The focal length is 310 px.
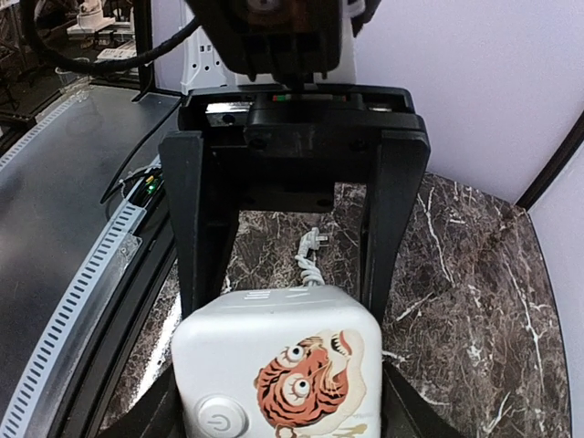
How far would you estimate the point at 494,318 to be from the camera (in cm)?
42.0

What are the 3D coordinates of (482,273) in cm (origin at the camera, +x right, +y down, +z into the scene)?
(35.7, 9.6, 47.8)

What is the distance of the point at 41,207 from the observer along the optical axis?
42.3 cm

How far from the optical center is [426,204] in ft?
1.86

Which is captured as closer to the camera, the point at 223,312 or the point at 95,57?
the point at 223,312

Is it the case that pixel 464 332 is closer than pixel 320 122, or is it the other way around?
pixel 320 122

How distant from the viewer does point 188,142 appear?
0.376 feet

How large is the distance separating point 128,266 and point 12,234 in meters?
0.23

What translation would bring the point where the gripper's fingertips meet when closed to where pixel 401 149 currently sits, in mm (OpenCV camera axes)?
(41, -77, 9)

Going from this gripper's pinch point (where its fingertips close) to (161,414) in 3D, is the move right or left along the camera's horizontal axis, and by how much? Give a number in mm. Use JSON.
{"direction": "left", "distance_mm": 33}

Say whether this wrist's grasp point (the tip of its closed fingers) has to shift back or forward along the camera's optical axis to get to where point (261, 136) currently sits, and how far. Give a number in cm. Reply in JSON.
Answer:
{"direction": "forward", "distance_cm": 2.5}

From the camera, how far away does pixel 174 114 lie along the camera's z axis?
630mm

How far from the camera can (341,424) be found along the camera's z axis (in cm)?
6.9

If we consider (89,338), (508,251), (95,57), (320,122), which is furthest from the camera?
(95,57)

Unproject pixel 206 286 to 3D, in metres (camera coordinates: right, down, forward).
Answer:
(-0.031, 0.027, 0.123)

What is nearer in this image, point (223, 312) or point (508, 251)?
point (223, 312)

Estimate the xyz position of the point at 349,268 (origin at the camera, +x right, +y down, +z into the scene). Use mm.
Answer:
(98, 71, 449)

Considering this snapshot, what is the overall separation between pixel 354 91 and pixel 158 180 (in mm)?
452

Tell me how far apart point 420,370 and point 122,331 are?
1.269 feet

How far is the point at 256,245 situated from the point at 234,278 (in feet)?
0.21

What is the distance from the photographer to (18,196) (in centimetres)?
42.8

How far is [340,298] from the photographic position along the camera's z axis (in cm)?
8.5

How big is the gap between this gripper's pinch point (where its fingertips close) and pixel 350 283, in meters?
0.36

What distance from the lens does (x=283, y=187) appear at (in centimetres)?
15.5

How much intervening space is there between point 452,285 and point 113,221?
0.55m

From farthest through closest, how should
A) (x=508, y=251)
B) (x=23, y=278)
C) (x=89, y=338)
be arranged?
(x=508, y=251), (x=23, y=278), (x=89, y=338)

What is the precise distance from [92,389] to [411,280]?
465 mm
